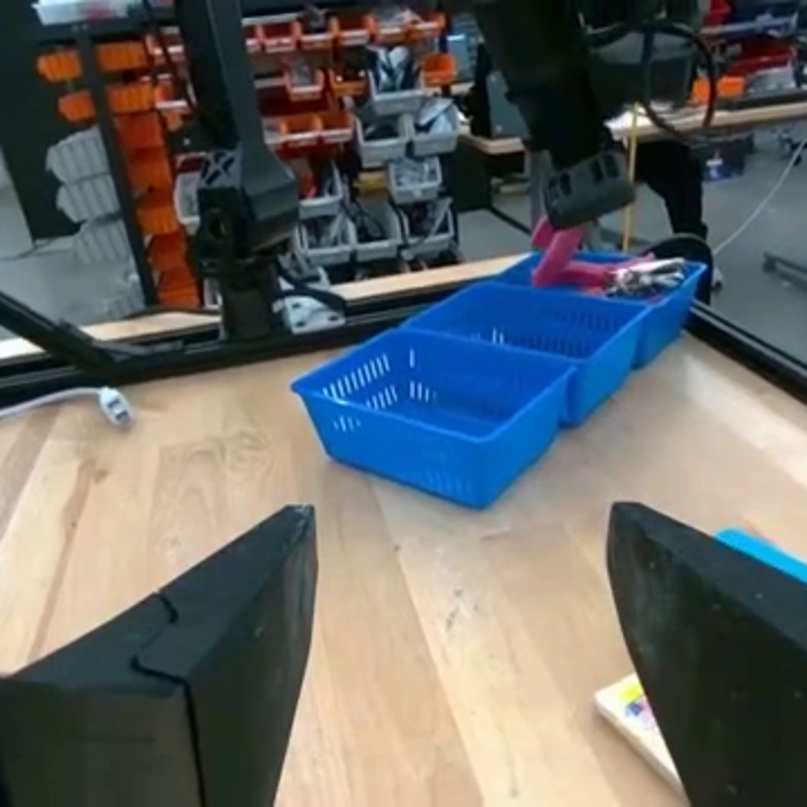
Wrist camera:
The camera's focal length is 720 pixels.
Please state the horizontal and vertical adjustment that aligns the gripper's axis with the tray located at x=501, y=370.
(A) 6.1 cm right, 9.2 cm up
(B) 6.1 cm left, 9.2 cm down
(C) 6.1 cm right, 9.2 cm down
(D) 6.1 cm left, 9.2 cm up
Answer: C
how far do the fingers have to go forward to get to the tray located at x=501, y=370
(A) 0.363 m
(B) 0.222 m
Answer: A
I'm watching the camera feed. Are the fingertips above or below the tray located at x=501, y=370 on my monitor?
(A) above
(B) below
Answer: B
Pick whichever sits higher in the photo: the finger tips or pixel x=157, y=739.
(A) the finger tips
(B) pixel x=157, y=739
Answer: A
